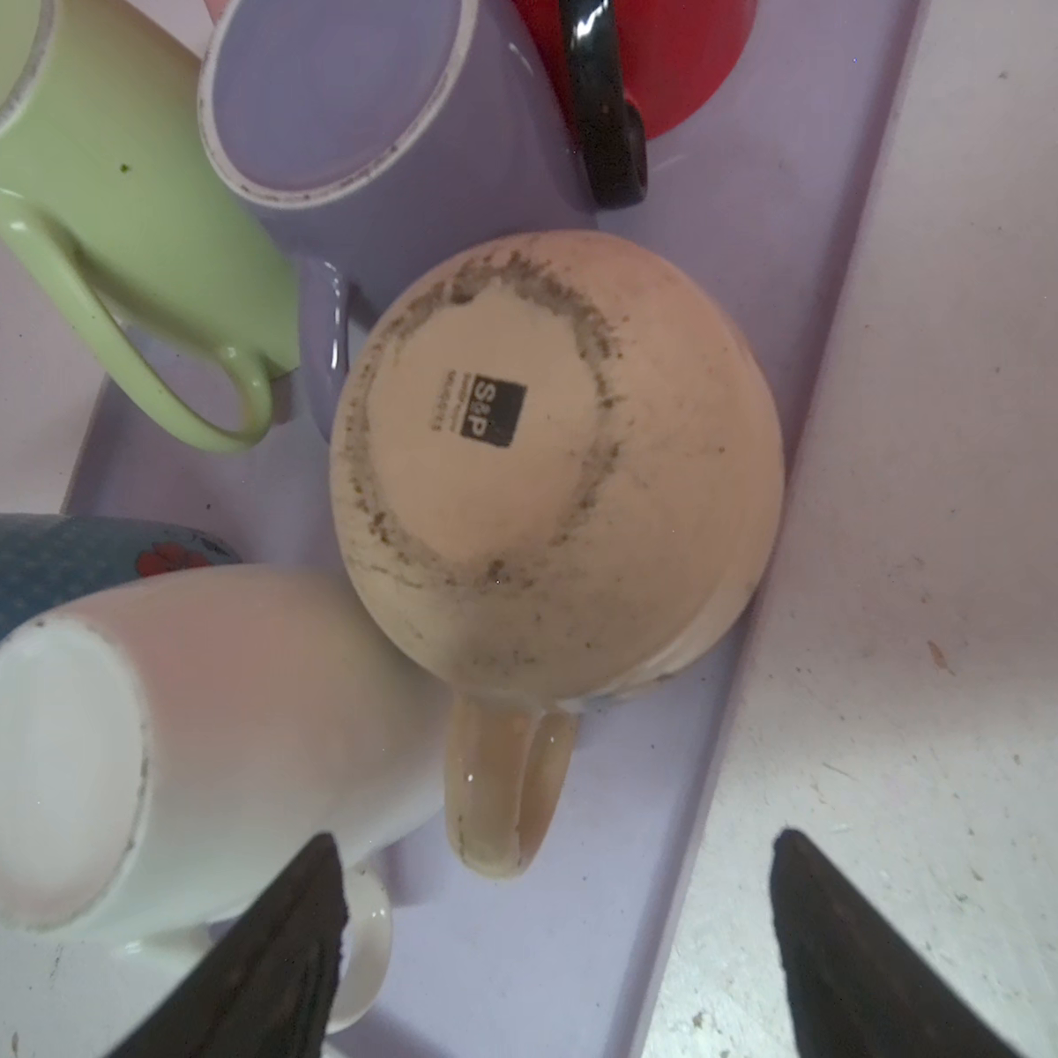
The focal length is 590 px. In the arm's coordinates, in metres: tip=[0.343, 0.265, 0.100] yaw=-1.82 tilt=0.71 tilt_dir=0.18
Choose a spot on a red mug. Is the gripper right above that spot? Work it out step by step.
Red mug: at (642, 60)
Spot straight below the gripper: (636, 760)
Gap right in the picture: about 0.013 m
Gap up in the picture: about 0.187 m
Picture right, in the arm's axes = (cos(yaw), sin(yaw)) = (cos(-1.82), sin(-1.82)) = (-0.247, -0.969)
Picture up, in the arm's axes = (-sin(yaw), cos(yaw)) = (0.969, -0.247)
Move = gap right * picture right + gap up * picture up = 0.013 * (-0.247, -0.969) + 0.187 * (0.969, -0.247) = (0.178, -0.059) m
New position = tip + move = (0.343, 0.265) + (0.178, -0.059) = (0.521, 0.206) m
Distance to move = sqrt(0.178^2 + (-0.059)^2) = 0.188 m
Lined up (within 0.02 m)? 0.188 >= 0.02, so no
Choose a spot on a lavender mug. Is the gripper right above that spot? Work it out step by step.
Lavender mug: at (383, 130)
Spot straight below the gripper: (636, 760)
Gap right in the picture: about -0.034 m
Gap up in the picture: about 0.132 m
Picture right, in the arm's axes = (cos(yaw), sin(yaw)) = (cos(-1.82), sin(-1.82)) = (-0.247, -0.969)
Picture up, in the arm's axes = (-sin(yaw), cos(yaw)) = (0.969, -0.247)
Move = gap right * picture right + gap up * picture up = -0.034 * (-0.247, -0.969) + 0.132 * (0.969, -0.247) = (0.136, 0.000) m
New position = tip + move = (0.343, 0.265) + (0.136, 0.000) = (0.479, 0.265) m
Distance to move = sqrt(0.136^2 + 0.000^2) = 0.136 m
Lined up (within 0.02 m)? 0.136 >= 0.02, so no
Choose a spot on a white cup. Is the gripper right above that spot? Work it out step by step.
White cup: at (201, 718)
Spot straight below the gripper: (636, 760)
Gap right in the picture: about -0.061 m
Gap up in the picture: about 0.020 m
Picture right, in the arm's axes = (cos(yaw), sin(yaw)) = (cos(-1.82), sin(-1.82)) = (-0.247, -0.969)
Picture up, in the arm's axes = (-sin(yaw), cos(yaw)) = (0.969, -0.247)
Move = gap right * picture right + gap up * picture up = -0.061 * (-0.247, -0.969) + 0.020 * (0.969, -0.247) = (0.034, 0.054) m
New position = tip + move = (0.343, 0.265) + (0.034, 0.054) = (0.377, 0.319) m
Distance to move = sqrt(0.034^2 + 0.054^2) = 0.064 m
Lined up (within 0.02 m)? 0.064 >= 0.02, so no
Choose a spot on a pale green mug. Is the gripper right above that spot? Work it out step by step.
Pale green mug: at (42, 93)
Spot straight below the gripper: (636, 760)
Gap right in the picture: about -0.116 m
Gap up in the picture: about 0.151 m
Picture right, in the arm's axes = (cos(yaw), sin(yaw)) = (cos(-1.82), sin(-1.82)) = (-0.247, -0.969)
Picture up, in the arm's axes = (-sin(yaw), cos(yaw)) = (0.969, -0.247)
Move = gap right * picture right + gap up * picture up = -0.116 * (-0.247, -0.969) + 0.151 * (0.969, -0.247) = (0.175, 0.075) m
New position = tip + move = (0.343, 0.265) + (0.175, 0.075) = (0.518, 0.340) m
Distance to move = sqrt(0.175^2 + 0.075^2) = 0.190 m
Lined up (within 0.02 m)? 0.190 >= 0.02, so no
